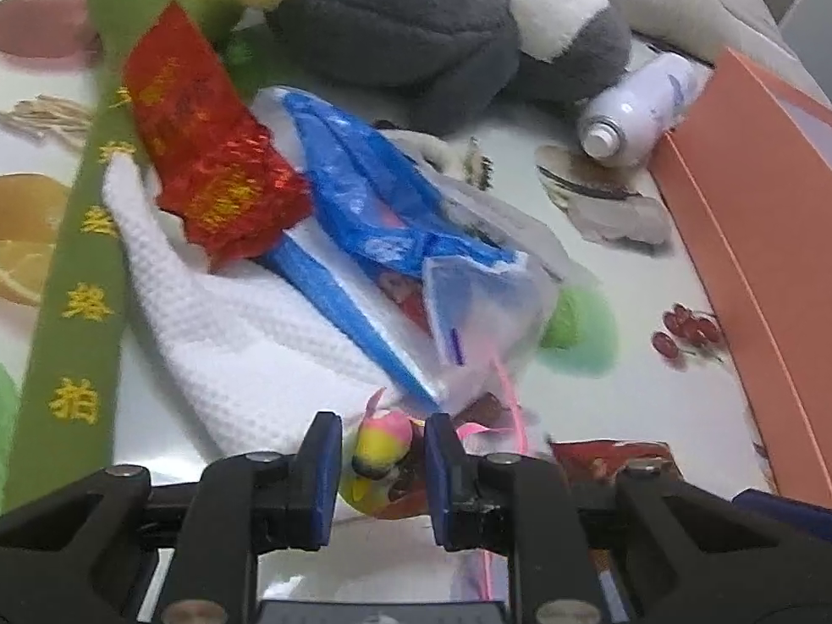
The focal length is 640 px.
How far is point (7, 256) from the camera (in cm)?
22.4
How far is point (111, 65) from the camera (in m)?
0.28
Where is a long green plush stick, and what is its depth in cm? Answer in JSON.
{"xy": [81, 275], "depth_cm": 20.0}
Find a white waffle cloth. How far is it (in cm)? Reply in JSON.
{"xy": [234, 334], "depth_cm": 22.3}
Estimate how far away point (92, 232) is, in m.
0.21
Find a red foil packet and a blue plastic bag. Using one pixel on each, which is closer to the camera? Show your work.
Red foil packet: at (208, 148), depth ≈ 23.1 cm
Blue plastic bag: at (377, 190), depth ≈ 27.1 cm
Comparison: 23.1 < 27.1
Closer: red foil packet
